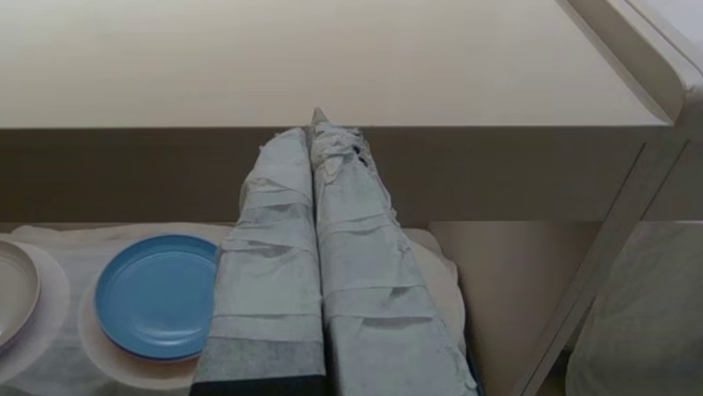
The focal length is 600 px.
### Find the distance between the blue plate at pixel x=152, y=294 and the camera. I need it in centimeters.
75.8 cm

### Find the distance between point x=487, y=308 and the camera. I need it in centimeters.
74.9 cm

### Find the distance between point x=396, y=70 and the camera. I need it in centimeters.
44.5 cm

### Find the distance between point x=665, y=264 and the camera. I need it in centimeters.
70.6 cm

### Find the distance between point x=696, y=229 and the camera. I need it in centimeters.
67.8 cm

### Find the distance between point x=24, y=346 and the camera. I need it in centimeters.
68.3 cm

